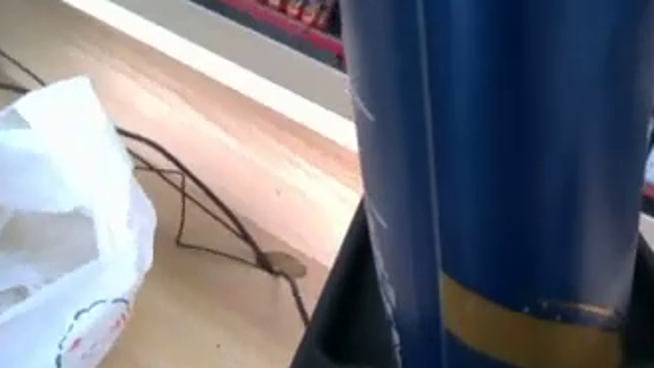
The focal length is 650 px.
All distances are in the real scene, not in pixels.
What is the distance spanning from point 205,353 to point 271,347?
0.149 ft

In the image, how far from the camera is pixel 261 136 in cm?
56.5

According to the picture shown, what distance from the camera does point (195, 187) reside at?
2.046ft

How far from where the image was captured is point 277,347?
0.468m

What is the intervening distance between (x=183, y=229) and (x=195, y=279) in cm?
7.2

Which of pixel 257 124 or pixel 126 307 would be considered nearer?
pixel 126 307

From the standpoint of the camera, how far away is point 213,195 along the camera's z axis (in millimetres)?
604

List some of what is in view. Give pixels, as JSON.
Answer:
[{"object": "gold band", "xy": [529, 329]}]

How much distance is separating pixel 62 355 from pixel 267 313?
0.172 meters

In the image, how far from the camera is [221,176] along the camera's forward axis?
0.606 m

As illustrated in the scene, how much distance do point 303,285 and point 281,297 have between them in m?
0.028

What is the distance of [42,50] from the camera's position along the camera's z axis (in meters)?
0.716

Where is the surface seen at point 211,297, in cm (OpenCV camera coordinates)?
(-8.3, 8.5, 50.2)

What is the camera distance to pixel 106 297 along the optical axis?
37.6cm

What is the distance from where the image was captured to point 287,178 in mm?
558

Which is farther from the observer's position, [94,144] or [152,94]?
[152,94]

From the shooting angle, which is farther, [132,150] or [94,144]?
[132,150]

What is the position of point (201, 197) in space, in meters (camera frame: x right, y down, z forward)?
(-0.110, 0.014, 0.619)
